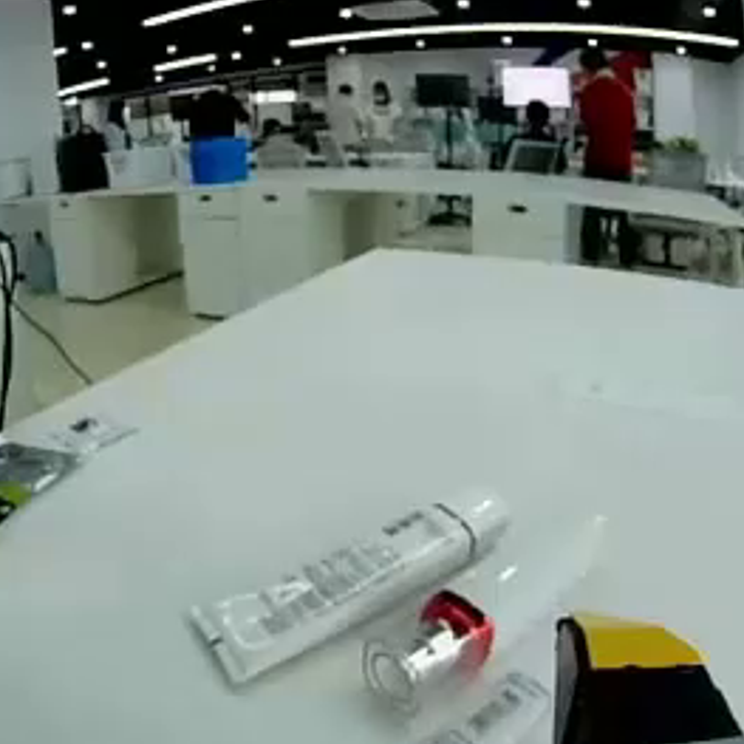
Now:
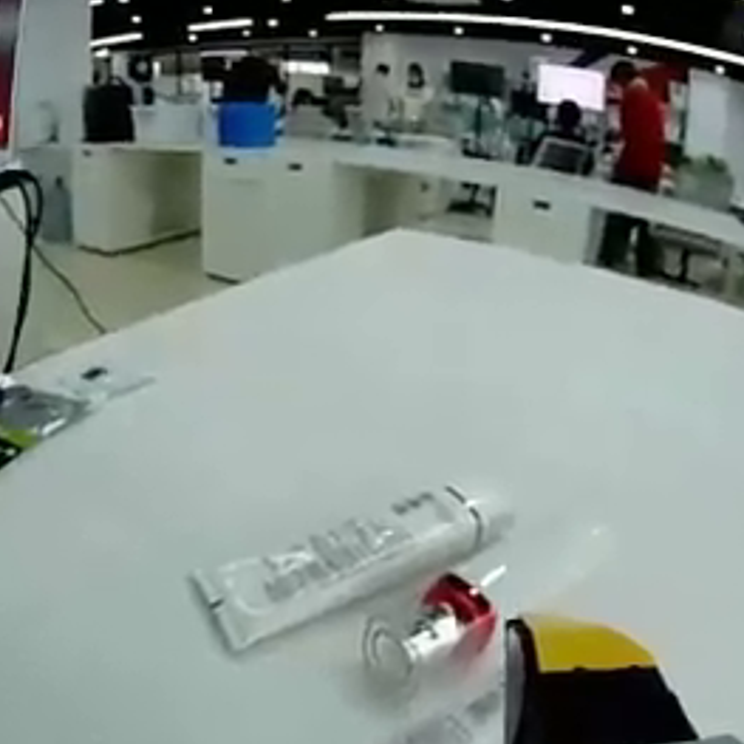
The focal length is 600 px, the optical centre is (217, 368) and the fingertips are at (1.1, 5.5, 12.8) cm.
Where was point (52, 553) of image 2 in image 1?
[51, 604]
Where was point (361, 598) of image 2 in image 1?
[358, 623]
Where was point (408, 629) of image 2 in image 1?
[407, 648]
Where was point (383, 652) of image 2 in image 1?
[383, 673]
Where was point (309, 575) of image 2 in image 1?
[305, 605]
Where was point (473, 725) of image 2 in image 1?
[477, 737]
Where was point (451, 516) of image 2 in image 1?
[442, 532]
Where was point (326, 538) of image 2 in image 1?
[320, 567]
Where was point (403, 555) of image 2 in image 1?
[395, 577]
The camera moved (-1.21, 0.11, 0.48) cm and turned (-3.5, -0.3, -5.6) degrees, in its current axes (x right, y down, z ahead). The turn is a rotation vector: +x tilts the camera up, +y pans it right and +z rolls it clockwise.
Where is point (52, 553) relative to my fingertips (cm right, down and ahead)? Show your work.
Same point in image 1: (51, 604)
Lens distortion: too large to triangulate
Depth ≈ 33.3 cm
Right of the camera ≈ -9.7 cm
Down from the camera ≈ 10.9 cm
Offset = (right, down, depth) - fingertips = (-9.7, 10.9, 33.3) - (1.1, 5.5, 12.8) = (-10.8, 5.4, 20.5) cm
Would the fingertips close on that exact spot? no
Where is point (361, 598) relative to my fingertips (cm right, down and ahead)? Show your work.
Same point in image 1: (358, 623)
Lens distortion: significant, but it mostly cancels in the depth
With the camera's turn undone = (358, 623) rotated by (3.5, 0.3, 5.6) degrees = (335, 593)
Disparity in x = 335 - 361 = -26 px
Pixels from centre = 335 - 217 = 118 px
Depth = (focal length * move right - pixels from centre * move ahead) / disparity = (600 * (-1.21) - 118 * 0.48) / (-26) = (-726 - 56.64) / (-26) = -782.64 / (-26) = 30.1 cm
Right of the camera ≈ 7.8 cm
Down from the camera ≈ 12.5 cm
Offset = (right, down, depth) - fingertips = (7.8, 12.5, 30.1) - (1.1, 5.5, 12.8) = (6.7, 7.0, 17.3) cm
Would the fingertips close on that exact spot? no
